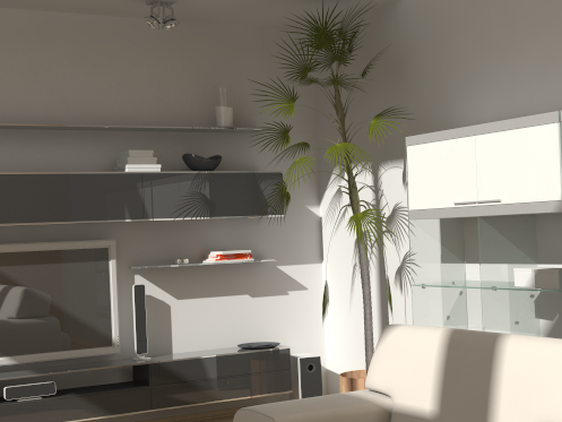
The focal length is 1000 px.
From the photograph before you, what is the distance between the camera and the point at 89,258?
20.9 ft

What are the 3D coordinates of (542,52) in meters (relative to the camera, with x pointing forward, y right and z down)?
(5.32, 1.39, -0.84)

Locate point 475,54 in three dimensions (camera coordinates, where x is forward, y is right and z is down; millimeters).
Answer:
(5792, 1127, -903)

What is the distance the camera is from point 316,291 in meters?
7.29

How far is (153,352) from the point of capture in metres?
6.65

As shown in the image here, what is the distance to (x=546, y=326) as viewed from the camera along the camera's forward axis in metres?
5.34

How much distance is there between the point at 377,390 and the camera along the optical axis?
13.1 feet

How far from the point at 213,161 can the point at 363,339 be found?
160 centimetres

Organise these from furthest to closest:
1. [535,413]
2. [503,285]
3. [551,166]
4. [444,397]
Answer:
1. [503,285]
2. [551,166]
3. [444,397]
4. [535,413]

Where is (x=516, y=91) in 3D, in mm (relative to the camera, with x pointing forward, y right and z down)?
(5502, 1296, -660)

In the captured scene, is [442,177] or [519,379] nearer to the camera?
[519,379]

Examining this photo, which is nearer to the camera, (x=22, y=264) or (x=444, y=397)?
(x=444, y=397)

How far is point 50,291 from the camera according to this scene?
246 inches

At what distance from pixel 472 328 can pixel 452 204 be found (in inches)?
27.3

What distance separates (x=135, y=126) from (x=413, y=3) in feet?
6.31

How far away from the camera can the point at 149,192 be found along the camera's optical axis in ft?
20.9

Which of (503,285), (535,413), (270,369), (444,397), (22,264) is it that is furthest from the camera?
(270,369)

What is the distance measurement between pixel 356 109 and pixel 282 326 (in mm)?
1626

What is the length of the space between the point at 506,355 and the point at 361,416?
0.68 meters

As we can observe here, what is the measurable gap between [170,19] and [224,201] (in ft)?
4.06

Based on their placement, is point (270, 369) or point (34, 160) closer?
point (34, 160)

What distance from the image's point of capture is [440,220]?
5.83 metres

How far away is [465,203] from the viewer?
17.3 feet
